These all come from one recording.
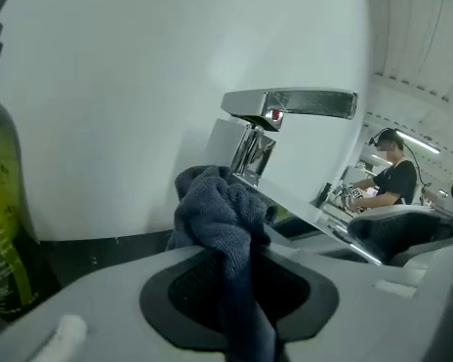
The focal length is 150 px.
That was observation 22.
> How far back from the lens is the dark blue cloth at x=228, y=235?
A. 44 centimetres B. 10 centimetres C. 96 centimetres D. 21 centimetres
B. 10 centimetres
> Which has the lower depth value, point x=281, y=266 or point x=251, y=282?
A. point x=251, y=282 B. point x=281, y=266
B. point x=281, y=266
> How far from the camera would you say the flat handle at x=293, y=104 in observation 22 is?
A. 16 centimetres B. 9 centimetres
B. 9 centimetres
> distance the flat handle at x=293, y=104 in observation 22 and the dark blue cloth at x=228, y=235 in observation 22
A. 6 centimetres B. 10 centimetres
B. 10 centimetres
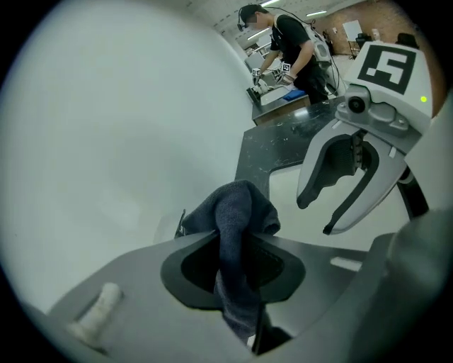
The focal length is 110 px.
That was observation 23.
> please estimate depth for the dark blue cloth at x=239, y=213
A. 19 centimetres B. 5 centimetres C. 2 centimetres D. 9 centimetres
D. 9 centimetres
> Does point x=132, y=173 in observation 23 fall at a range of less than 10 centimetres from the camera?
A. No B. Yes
A. No
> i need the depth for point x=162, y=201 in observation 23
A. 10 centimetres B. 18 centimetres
B. 18 centimetres
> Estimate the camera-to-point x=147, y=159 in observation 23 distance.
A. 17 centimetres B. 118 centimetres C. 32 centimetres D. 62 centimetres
A. 17 centimetres
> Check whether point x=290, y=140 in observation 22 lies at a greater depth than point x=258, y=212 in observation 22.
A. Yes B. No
A. Yes
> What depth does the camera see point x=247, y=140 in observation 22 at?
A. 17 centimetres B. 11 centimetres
B. 11 centimetres
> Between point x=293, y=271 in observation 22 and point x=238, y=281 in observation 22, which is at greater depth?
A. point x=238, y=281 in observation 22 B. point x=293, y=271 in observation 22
A. point x=238, y=281 in observation 22
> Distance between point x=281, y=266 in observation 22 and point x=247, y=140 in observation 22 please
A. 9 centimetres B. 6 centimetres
A. 9 centimetres
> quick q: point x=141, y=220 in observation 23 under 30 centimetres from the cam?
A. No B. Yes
B. Yes
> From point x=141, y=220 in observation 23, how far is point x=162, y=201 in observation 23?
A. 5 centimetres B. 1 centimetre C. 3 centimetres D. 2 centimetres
A. 5 centimetres
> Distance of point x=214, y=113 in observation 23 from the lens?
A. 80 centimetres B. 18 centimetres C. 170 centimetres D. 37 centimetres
D. 37 centimetres
